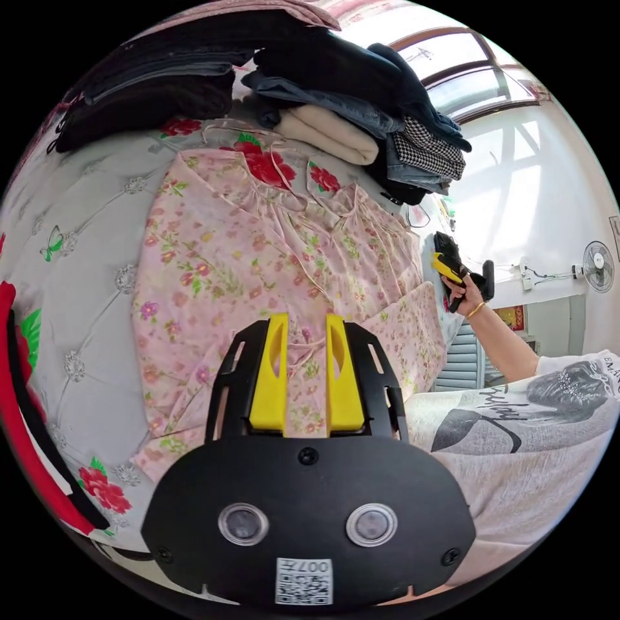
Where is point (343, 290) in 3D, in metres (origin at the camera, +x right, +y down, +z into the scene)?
(0.050, -0.039, 0.288)

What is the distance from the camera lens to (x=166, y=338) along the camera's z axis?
0.448ft

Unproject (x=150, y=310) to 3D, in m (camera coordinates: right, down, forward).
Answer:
(-0.149, -0.004, 0.128)

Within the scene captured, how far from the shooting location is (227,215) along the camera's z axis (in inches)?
7.37

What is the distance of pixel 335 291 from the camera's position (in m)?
0.28

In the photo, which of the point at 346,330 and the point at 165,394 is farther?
the point at 165,394

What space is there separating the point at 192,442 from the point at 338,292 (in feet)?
0.90

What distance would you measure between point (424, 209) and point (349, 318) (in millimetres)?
929

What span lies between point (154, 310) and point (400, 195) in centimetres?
69.8

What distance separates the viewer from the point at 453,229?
1289 mm

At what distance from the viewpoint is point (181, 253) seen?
0.15 m

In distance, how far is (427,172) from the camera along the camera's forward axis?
0.37 m

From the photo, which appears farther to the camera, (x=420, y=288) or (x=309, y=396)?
(x=420, y=288)

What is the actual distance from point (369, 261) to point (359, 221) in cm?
8.8

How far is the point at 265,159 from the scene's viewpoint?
9.61 inches

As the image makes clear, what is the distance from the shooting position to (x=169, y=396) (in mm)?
135

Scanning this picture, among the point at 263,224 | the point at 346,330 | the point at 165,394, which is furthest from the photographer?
the point at 263,224

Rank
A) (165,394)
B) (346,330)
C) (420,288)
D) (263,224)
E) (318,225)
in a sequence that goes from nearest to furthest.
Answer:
(346,330) < (165,394) < (263,224) < (318,225) < (420,288)

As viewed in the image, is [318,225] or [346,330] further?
[318,225]

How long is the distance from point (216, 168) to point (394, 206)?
547mm

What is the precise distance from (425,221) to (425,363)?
721 mm

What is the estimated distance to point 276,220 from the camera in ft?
0.72

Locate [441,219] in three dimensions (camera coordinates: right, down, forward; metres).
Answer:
(0.983, -0.724, 1.054)
